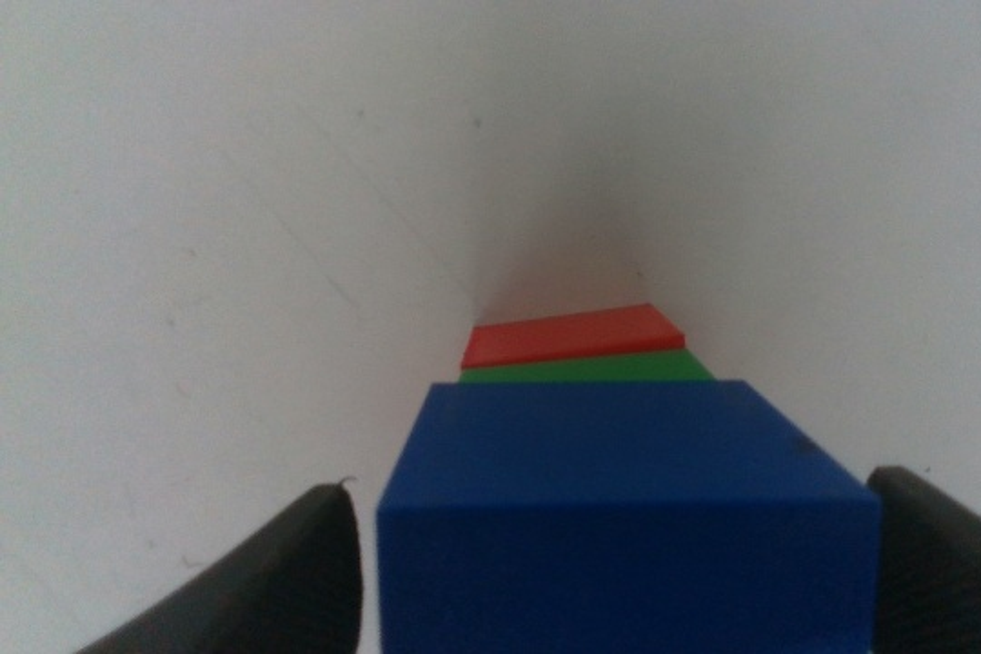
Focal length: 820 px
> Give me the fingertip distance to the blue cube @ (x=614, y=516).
0.024 m
